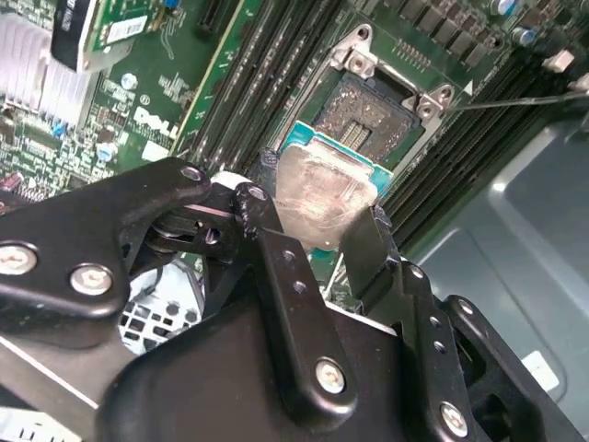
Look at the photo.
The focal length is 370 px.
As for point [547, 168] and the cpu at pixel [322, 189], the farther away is point [547, 168].
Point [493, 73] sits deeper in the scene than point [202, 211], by 0.088 m.
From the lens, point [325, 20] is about 0.177 m away.
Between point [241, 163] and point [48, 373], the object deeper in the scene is point [241, 163].
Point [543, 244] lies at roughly 0.182 m from the camera.
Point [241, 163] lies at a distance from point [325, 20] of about 0.088 m.
